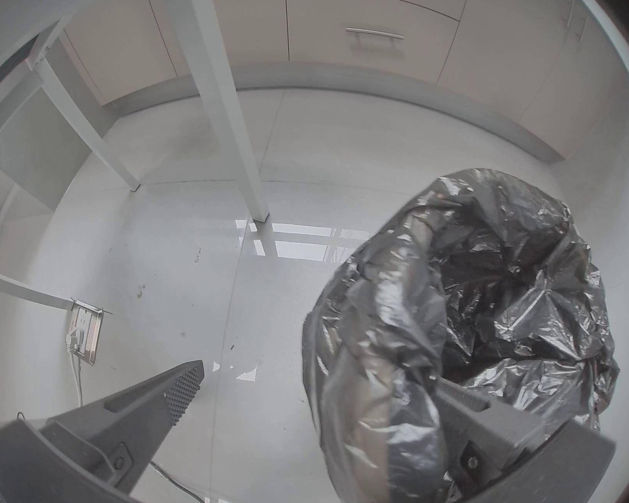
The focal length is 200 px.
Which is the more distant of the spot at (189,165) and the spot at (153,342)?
The spot at (189,165)
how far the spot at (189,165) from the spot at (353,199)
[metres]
0.393 meters
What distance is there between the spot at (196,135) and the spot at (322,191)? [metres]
0.410 meters
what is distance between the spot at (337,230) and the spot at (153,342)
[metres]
0.378 meters
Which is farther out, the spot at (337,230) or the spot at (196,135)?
The spot at (196,135)
